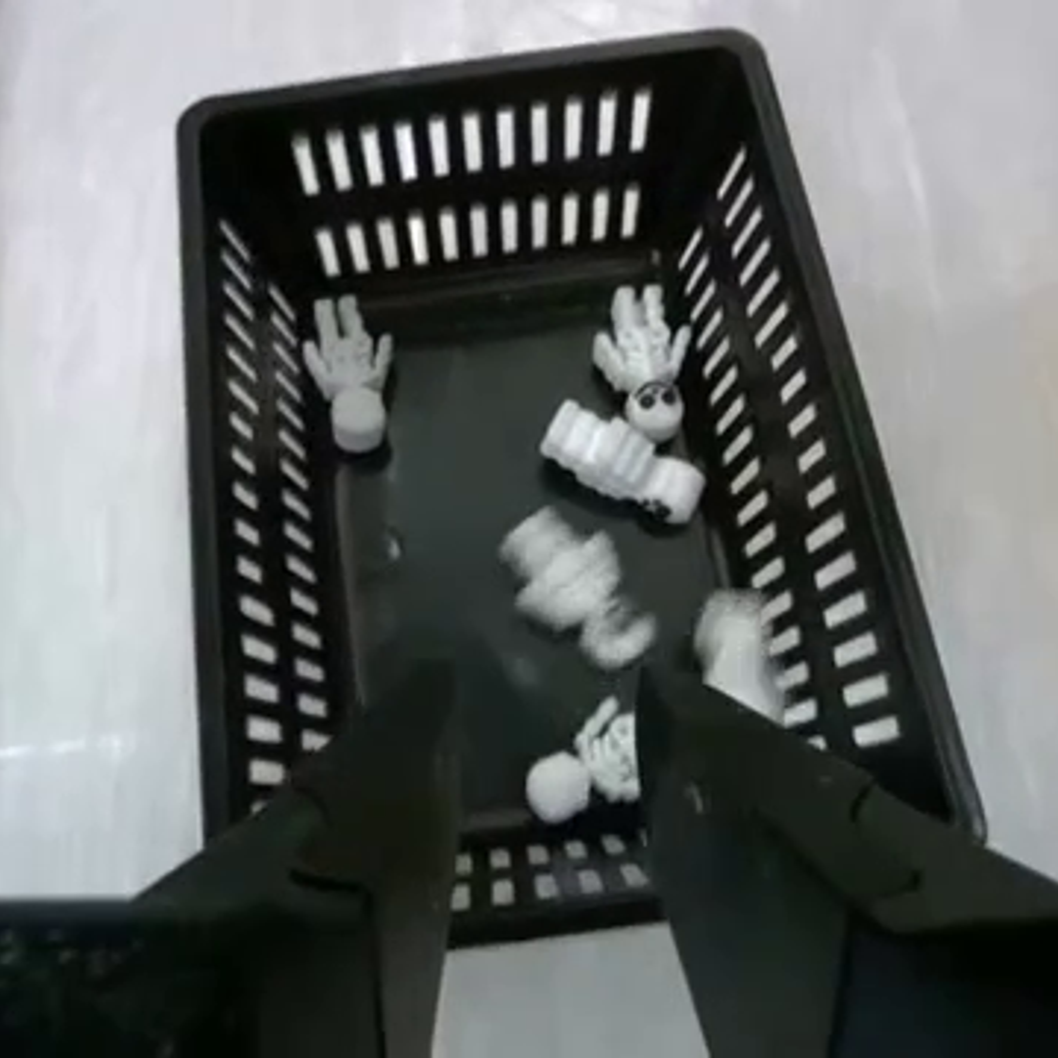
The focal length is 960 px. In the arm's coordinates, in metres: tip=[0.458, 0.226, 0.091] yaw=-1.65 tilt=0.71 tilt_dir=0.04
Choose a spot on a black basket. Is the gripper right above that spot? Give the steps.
Black basket: at (465, 192)
Going straight down, the gripper lands at: (559, 778)
Gap right in the picture ≈ -0.016 m
Gap up in the picture ≈ 0.122 m
Picture right, in the arm's axes = (cos(yaw), sin(yaw)) = (cos(-1.65), sin(-1.65)) = (-0.079, -0.997)
Picture up, in the arm's axes = (-sin(yaw), cos(yaw)) = (0.997, -0.079)
Move = gap right · picture right + gap up · picture up = -0.016 · (-0.079, -0.997) + 0.122 · (0.997, -0.079) = (0.123, 0.006) m
Goal = tip + move = (0.458, 0.226) + (0.123, 0.006) = (0.581, 0.232) m
Distance to move = √(0.123² + 0.006²) = 0.123 m
Lined up (within 0.02 m)? 0.123 ≥ 0.02, so no
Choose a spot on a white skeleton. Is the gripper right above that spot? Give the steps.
White skeleton: at (348, 362)
Going straight down, the gripper lands at: (559, 778)
Gap right in the picture ≈ -0.043 m
Gap up in the picture ≈ 0.091 m
Picture right, in the arm's axes = (cos(yaw), sin(yaw)) = (cos(-1.65), sin(-1.65)) = (-0.079, -0.997)
Picture up, in the arm's axes = (-sin(yaw), cos(yaw)) = (0.997, -0.079)
Move = gap right · picture right + gap up · picture up = -0.043 · (-0.079, -0.997) + 0.091 · (0.997, -0.079) = (0.094, 0.036) m
Goal = tip + move = (0.458, 0.226) + (0.094, 0.036) = (0.552, 0.262) m
Distance to move = √(0.094² + 0.036²) = 0.101 m
Lined up (within 0.02 m)? 0.101 ≥ 0.02, so no
